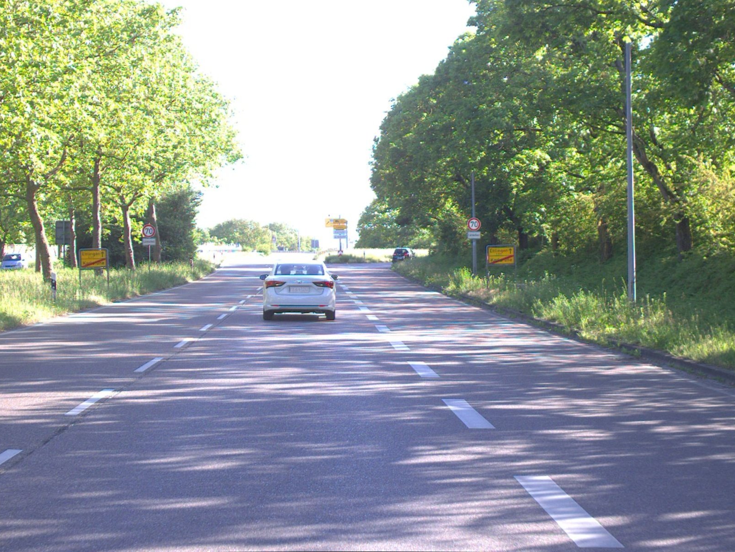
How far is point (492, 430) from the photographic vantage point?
15.0 metres

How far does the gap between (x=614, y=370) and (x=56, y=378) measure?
8.05 meters

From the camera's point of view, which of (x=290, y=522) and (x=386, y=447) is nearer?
(x=290, y=522)

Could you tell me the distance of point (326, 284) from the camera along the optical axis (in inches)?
1459

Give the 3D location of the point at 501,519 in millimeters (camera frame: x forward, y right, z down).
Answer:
(9727, 827, 1490)

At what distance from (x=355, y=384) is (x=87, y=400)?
163 inches

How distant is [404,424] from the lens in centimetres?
1539

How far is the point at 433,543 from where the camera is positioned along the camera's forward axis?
350 inches

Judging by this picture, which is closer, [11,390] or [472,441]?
[472,441]

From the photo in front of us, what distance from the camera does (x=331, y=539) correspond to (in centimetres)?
900

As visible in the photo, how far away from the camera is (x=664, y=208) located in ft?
145

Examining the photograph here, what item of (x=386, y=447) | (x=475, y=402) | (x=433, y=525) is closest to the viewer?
(x=433, y=525)

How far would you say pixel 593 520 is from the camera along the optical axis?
975 cm

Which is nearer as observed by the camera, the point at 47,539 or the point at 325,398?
the point at 47,539

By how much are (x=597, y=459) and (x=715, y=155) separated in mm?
28500

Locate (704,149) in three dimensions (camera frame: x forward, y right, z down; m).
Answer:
(38.31, 8.19, -3.04)

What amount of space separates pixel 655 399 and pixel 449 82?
5491cm

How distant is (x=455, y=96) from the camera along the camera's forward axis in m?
72.4

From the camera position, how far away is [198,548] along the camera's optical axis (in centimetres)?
865

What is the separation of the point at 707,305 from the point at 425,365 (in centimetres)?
1347

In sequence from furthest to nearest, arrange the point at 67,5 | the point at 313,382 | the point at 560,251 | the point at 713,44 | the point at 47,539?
the point at 560,251 → the point at 67,5 → the point at 713,44 → the point at 313,382 → the point at 47,539

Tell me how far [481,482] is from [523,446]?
2.11 meters

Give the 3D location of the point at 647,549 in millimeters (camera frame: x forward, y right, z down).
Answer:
(8851, 1571, 1521)
